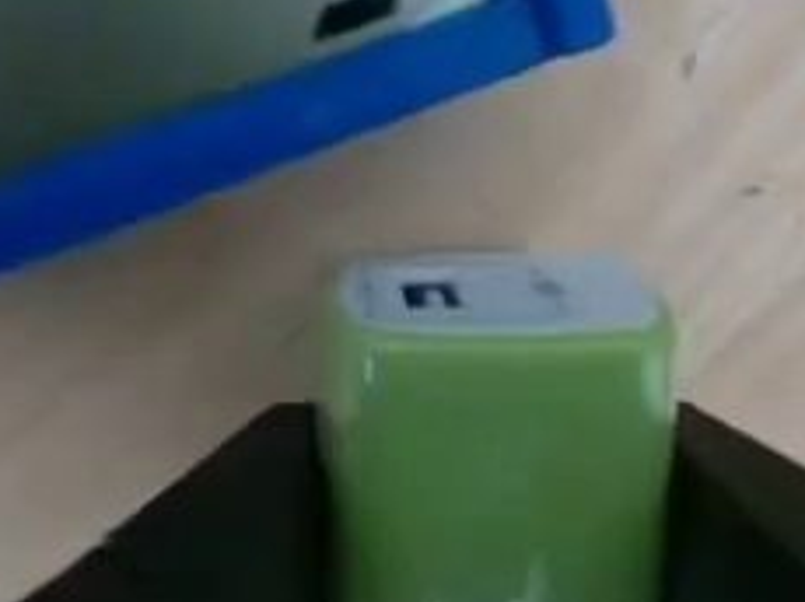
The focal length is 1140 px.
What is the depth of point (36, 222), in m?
0.089
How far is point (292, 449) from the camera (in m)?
0.092
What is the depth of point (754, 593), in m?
0.079
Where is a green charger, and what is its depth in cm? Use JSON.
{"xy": [495, 404], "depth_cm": 8.8}
